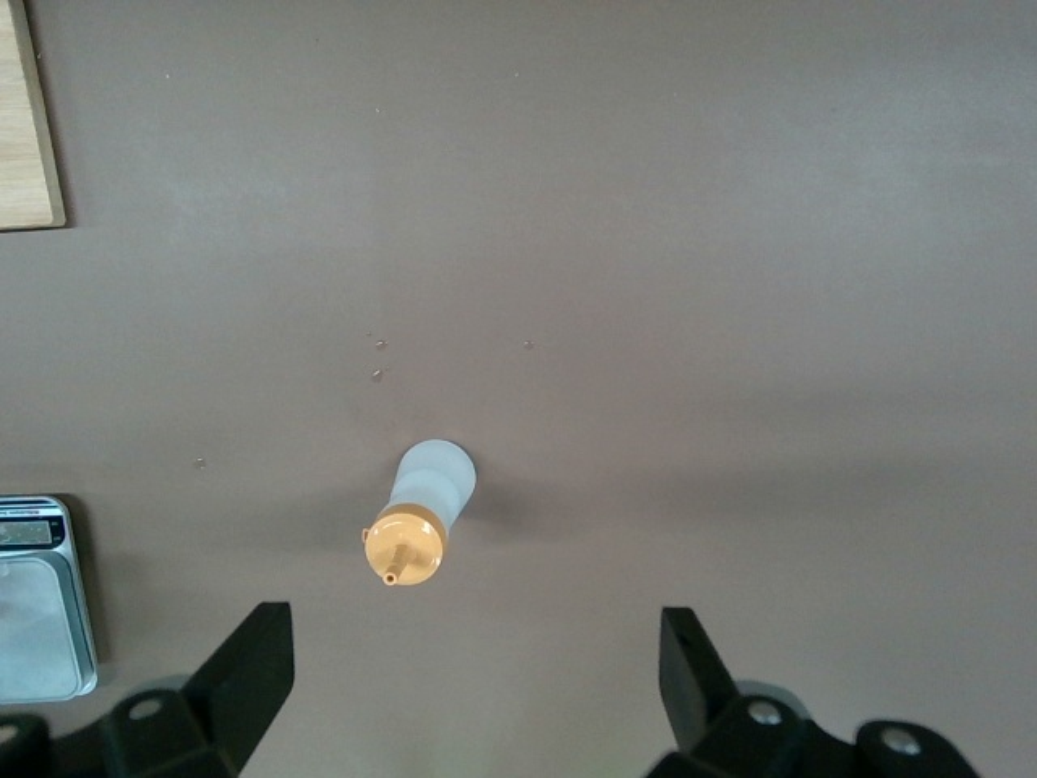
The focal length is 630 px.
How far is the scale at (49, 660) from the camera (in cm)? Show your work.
Actual size ~ 19.4 cm
Edges: (48, 498), (48, 699)
Apparent size = 699 - 498 = 201 px
Distance = focal length * actual size / apparent size = 630 * 19.4 / 201 = 60.8 cm
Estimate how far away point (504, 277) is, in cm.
54.6
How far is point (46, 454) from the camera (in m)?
0.58
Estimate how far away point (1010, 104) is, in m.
0.51
